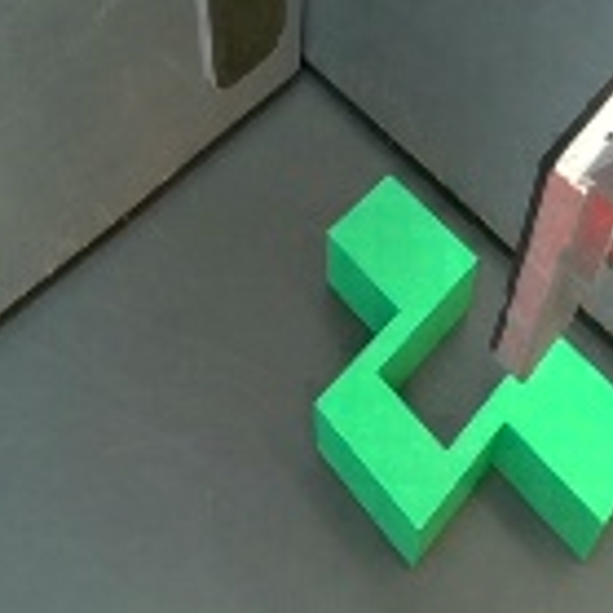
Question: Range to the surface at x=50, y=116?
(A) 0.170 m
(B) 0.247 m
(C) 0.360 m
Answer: (C) 0.360 m

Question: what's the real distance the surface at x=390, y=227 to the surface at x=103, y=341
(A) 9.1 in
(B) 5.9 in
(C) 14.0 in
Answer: (B) 5.9 in

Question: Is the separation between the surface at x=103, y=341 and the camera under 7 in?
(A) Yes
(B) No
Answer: (B) No

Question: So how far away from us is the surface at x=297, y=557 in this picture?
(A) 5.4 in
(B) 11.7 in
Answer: (B) 11.7 in

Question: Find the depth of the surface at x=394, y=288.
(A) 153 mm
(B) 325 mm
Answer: (B) 325 mm

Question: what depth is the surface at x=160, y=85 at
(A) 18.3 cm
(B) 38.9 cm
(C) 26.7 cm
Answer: (B) 38.9 cm

